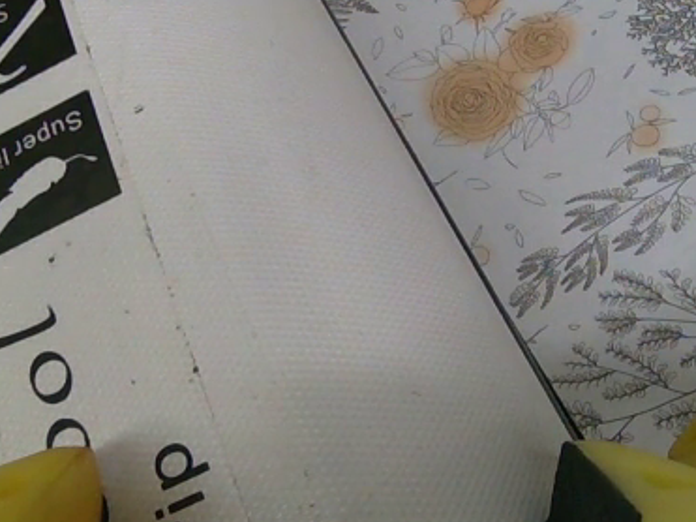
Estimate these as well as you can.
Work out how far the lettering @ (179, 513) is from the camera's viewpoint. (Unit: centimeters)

approx. 11 centimeters

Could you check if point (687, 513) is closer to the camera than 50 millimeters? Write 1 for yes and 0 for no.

0

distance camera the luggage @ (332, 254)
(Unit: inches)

approx. 5 inches

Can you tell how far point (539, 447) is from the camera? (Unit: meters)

approx. 0.12 meters

